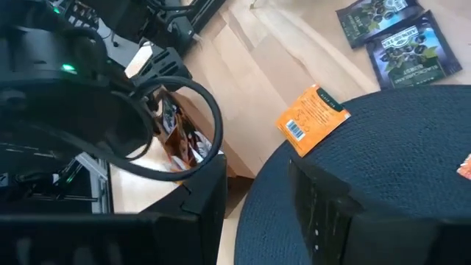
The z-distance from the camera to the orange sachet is 29.6 cm.
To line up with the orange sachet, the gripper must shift right.
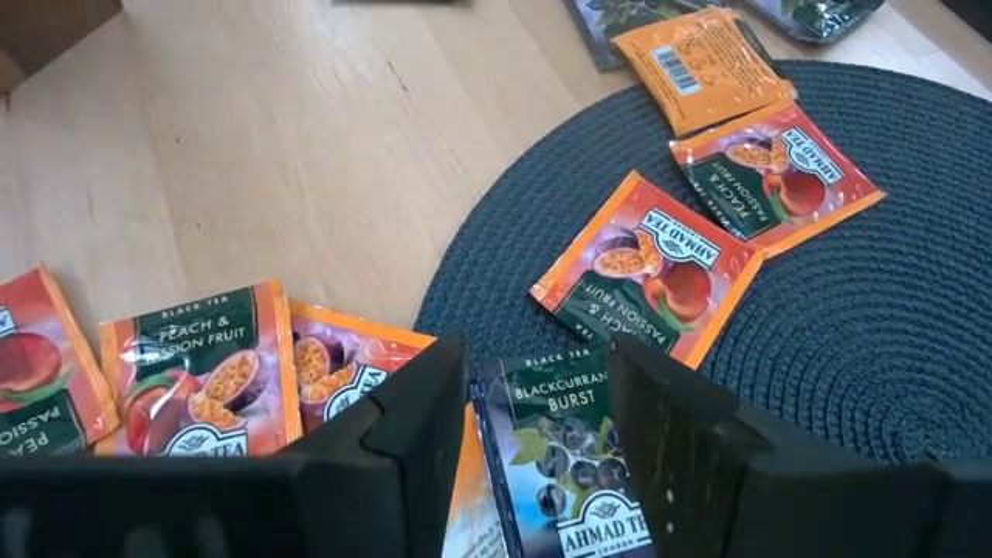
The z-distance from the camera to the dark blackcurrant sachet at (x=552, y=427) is 16.5 cm.
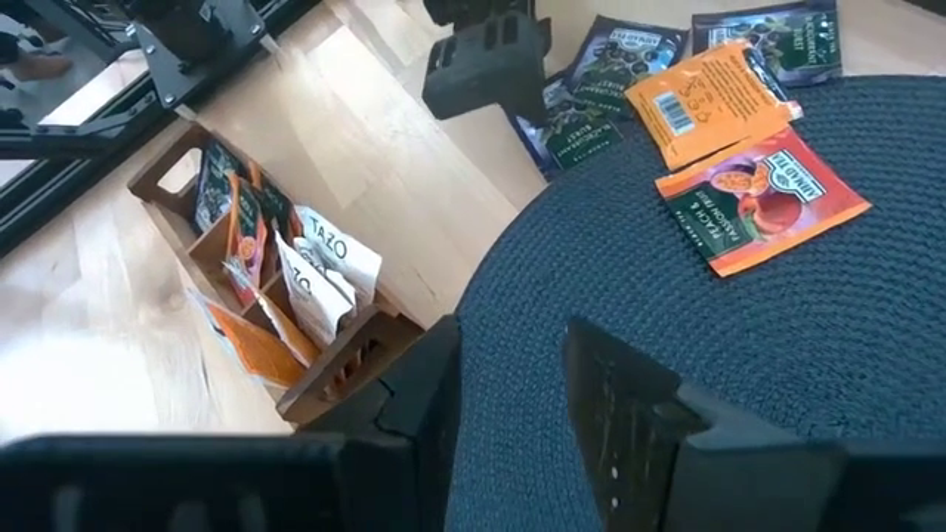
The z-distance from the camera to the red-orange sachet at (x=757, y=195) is 24.8 cm.
